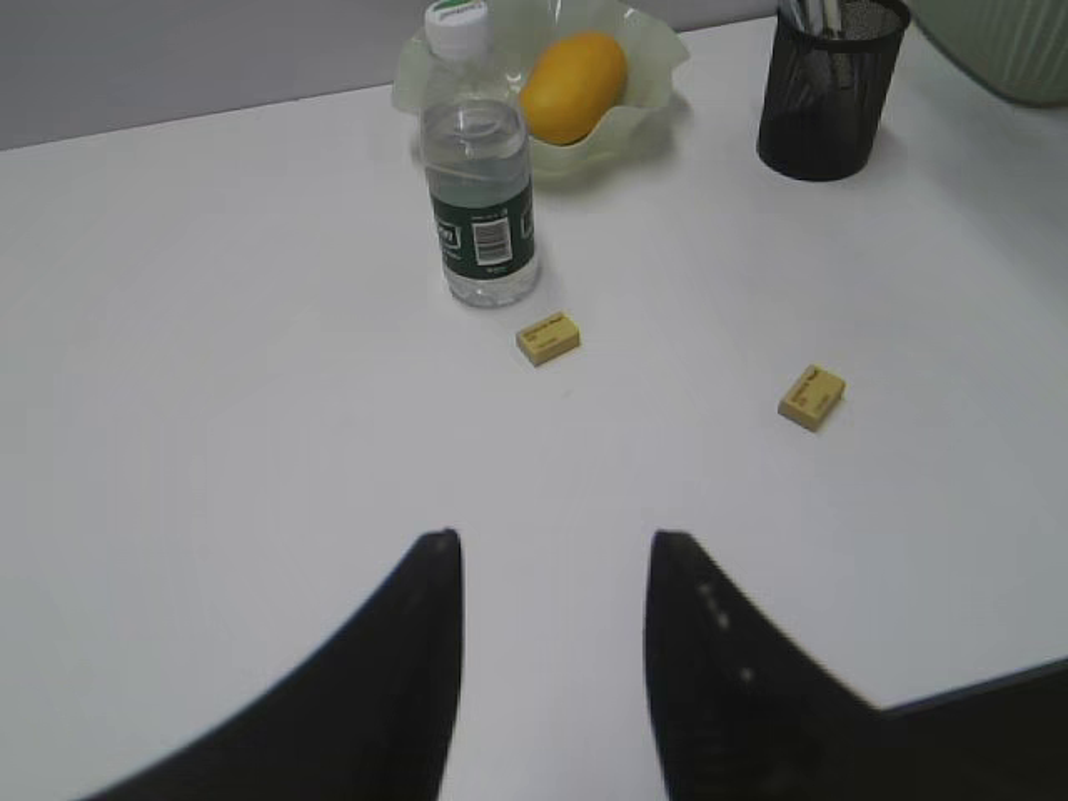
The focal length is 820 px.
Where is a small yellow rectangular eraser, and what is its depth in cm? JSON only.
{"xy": [818, 391], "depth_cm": 43.1}
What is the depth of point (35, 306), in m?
0.527
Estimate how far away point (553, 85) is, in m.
0.573
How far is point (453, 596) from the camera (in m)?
0.106
